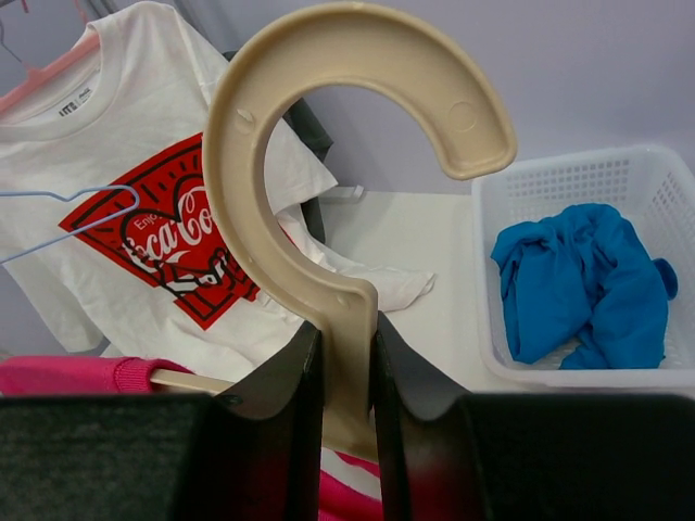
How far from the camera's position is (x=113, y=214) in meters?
0.58

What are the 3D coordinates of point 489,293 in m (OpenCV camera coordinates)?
(0.166, 0.034, 0.514)

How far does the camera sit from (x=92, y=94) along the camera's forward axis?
510mm

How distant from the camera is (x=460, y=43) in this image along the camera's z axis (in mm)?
566

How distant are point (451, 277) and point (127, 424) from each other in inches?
25.83

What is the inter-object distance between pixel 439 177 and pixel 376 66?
2.296ft

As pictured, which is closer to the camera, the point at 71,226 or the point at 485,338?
the point at 485,338

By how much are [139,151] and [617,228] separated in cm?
60.9

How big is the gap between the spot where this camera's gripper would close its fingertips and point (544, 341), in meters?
0.42

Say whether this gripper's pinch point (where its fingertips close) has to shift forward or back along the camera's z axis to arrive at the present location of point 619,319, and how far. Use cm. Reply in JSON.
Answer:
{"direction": "forward", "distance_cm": 31.2}

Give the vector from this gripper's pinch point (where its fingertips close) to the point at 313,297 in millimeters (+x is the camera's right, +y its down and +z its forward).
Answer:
(-9, -10, -32)

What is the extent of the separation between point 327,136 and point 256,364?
38.9 centimetres

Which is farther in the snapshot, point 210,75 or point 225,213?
point 210,75

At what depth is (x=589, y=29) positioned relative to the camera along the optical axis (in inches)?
19.51

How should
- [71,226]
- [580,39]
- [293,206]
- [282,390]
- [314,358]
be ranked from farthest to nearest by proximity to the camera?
[293,206], [71,226], [580,39], [314,358], [282,390]

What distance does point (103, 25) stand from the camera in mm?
482

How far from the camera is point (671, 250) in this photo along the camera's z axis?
1.753ft

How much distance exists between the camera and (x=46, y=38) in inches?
26.86

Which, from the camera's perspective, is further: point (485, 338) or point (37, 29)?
point (37, 29)

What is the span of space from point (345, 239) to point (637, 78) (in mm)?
494

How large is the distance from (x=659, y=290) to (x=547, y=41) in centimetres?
32.5

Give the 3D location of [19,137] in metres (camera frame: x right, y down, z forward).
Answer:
(-0.399, -0.153, 0.503)

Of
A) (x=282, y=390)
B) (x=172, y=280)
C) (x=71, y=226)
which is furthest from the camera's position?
(x=172, y=280)

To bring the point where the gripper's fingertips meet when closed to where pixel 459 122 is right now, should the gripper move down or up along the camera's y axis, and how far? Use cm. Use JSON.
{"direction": "up", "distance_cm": 5.2}

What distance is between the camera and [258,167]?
10.9 centimetres

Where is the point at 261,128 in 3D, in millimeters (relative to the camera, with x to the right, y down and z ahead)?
(-22, -34, 104)

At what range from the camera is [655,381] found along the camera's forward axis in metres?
0.39
